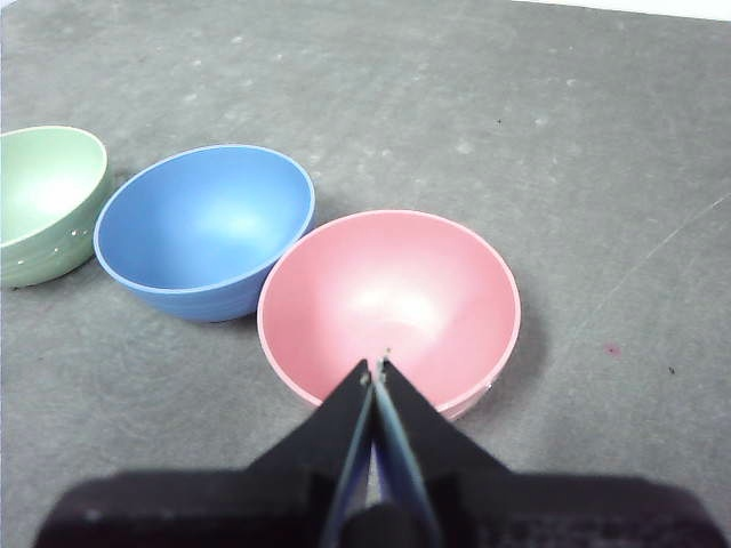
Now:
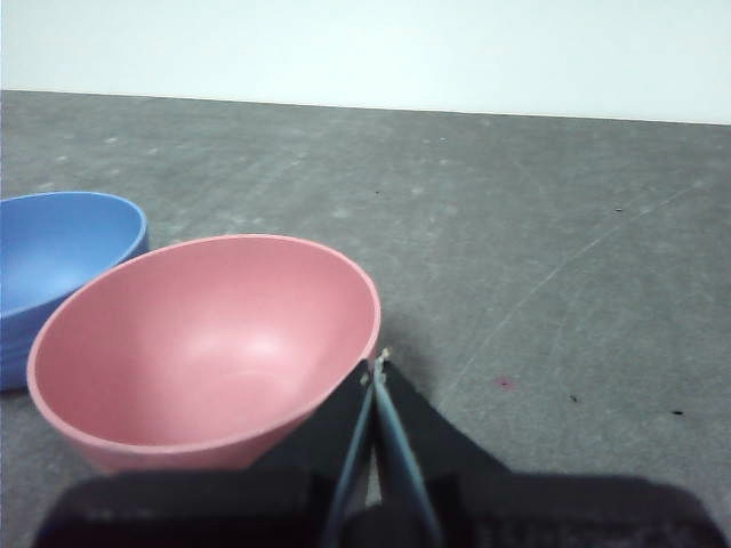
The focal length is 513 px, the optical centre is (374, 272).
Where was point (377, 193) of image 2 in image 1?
[500, 123]
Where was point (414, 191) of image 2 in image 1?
[537, 121]
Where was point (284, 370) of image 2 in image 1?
[424, 321]
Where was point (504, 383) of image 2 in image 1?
[611, 349]
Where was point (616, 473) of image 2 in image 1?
[697, 441]
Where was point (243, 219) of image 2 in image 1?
[373, 151]
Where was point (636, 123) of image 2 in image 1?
out of view
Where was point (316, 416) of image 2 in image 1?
on the gripper
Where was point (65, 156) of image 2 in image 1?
[199, 61]
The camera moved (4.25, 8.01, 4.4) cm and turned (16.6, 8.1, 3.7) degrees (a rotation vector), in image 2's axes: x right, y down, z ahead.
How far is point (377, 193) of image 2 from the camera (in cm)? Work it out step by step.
Same point in image 1: (500, 123)
Lens distortion: small
With the camera's turn undone = (500, 123) rotated by (-16.6, -8.1, -3.7) degrees = (417, 272)
Disparity in y = 272 - 193 = 79 px
Pixels from centre = 272 - 272 = 0 px
Depth = (focal length * move down - pixels from centre * move ahead) / disparity = (513 * 8.01 - 0 * 4.4) / 79 = (4109.13 - 0) / 79 = 4109.13 / 79 = 52.0 cm
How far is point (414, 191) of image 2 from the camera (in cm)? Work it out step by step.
Same point in image 1: (537, 121)
Lens distortion: small
With the camera's turn undone = (537, 121) rotated by (-16.6, -8.1, -3.7) degrees = (450, 269)
Disparity in y = 269 - 191 = 78 px
Pixels from centre = 269 - 272 = -3 px
Depth = (focal length * move down - pixels from centre * move ahead) / disparity = (513 * 8.01 - (-3) * 4.4) / 78 = (4109.13 - (-13.2)) / 78 = 4122.33 / 78 = 52.9 cm
